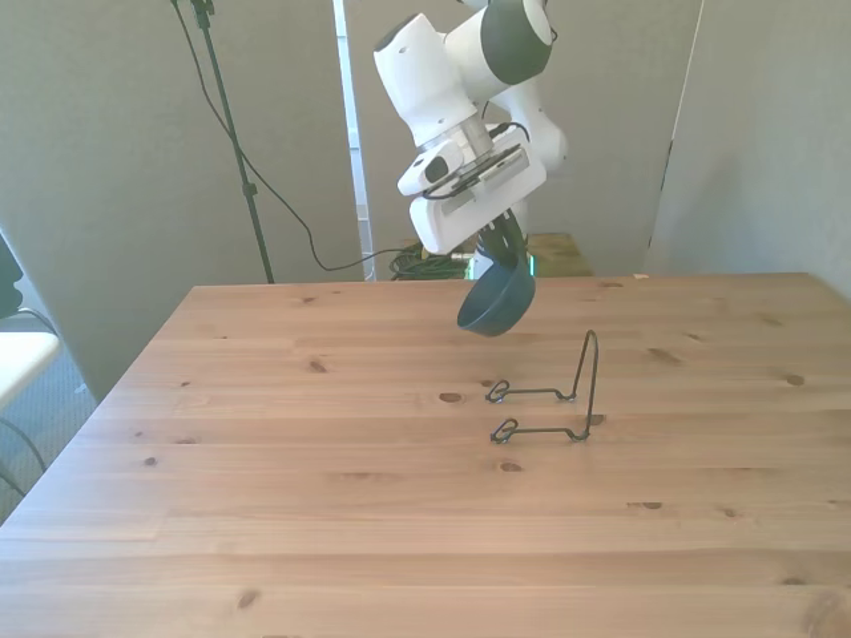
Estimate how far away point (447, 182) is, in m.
0.632
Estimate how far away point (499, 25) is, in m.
0.593
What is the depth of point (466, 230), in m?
0.660
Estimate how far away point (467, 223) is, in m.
0.660
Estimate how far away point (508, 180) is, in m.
0.681
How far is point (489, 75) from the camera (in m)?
0.633
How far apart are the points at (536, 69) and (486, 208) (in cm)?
17.2
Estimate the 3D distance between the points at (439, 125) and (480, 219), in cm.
12.6
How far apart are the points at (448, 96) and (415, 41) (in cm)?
6.8
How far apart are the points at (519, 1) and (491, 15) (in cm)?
3.4
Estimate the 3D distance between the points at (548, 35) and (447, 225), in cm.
25.1
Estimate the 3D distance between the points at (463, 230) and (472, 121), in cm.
12.9
